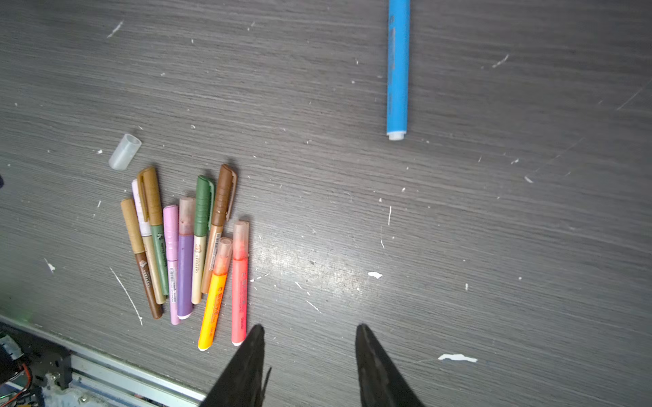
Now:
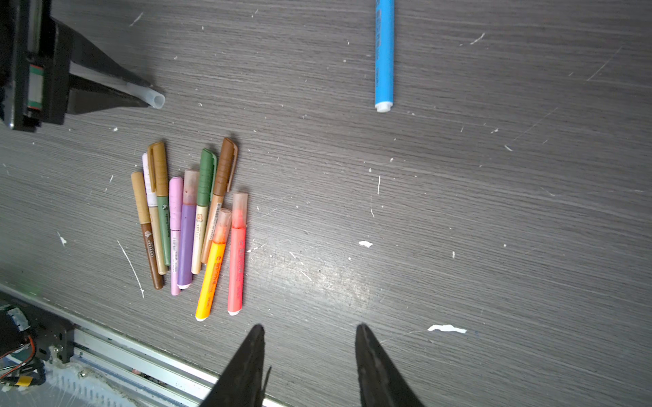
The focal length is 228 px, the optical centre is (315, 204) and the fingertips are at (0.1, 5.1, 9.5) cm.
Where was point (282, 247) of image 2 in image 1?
[286, 277]
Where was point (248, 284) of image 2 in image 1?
[252, 313]
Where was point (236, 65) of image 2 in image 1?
[232, 84]
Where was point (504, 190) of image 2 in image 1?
[522, 223]
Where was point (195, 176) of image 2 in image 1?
[191, 205]
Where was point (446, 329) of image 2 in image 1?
[456, 358]
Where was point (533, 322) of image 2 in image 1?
[546, 352]
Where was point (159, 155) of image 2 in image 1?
[151, 183]
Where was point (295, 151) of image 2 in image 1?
[300, 179]
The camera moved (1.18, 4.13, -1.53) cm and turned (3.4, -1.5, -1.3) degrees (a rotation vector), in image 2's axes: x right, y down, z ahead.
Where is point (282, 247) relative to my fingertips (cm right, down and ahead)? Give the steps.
Same point in image 1: (286, 277)
Lens distortion: small
With the camera's turn undone = (286, 277) rotated by (-3.4, 1.5, 1.3) degrees = (290, 291)
Disparity in y = 291 - 247 = 44 px
Pixels from centre = 291 - 204 = 87 px
Depth = (focal length * move down - pixels from centre * move ahead) / disparity = (228 * 4.13 - 87 * (-1.53)) / 44 = (941.64 - (-133.11)) / 44 = 1074.75 / 44 = 24.4 cm
Right of the camera: about -3.6 cm
Down from the camera: about 4.3 cm
Offset = (right, down, depth) - fingertips = (-3.6, 4.3, 24.4) - (0.1, 5.1, 9.5) = (-3.7, -0.8, 14.9) cm
Between the fingers? no
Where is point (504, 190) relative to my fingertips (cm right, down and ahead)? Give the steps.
Same point in image 1: (522, 223)
Lens distortion: small
With the camera's turn undone = (522, 223) rotated by (-3.4, 1.5, 1.3) degrees = (534, 242)
Disparity in y = 242 - 190 = 52 px
Pixels from centre = 242 - 204 = 38 px
Depth = (focal length * move down - pixels from centre * move ahead) / disparity = (228 * 4.13 - 38 * (-1.53)) / 52 = (941.64 - (-58.14)) / 52 = 999.78 / 52 = 19.2 cm
Right of the camera = (x - centre x) * depth / focal length = (504 - 315) * 19.2 / 228 = 15.9 cm
Down from the camera = (y - centre y) * depth / focal length = (190 - 204) * 19.2 / 228 = -1.2 cm
Offset = (right, down, depth) - fingertips = (15.9, -1.2, 19.2) - (0.1, 5.1, 9.5) = (15.8, -6.3, 9.7) cm
Between the fingers? no
